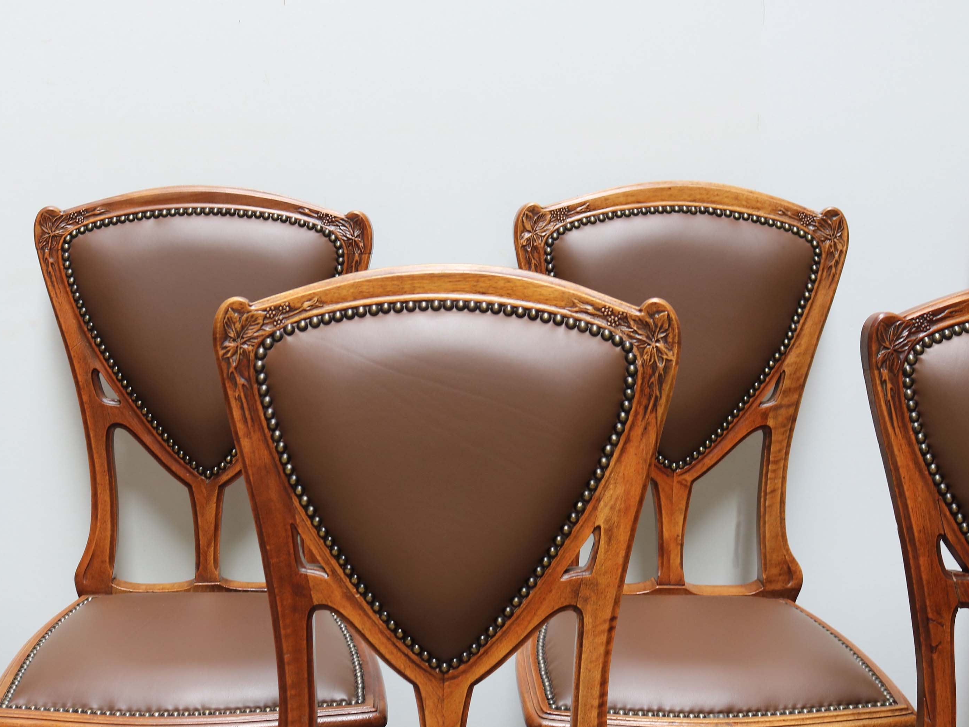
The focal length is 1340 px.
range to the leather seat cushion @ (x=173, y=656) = 142 cm
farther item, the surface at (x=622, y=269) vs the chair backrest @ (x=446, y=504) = the surface at (x=622, y=269)
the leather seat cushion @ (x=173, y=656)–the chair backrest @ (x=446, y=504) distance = 44 cm
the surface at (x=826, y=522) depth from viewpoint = 190 cm
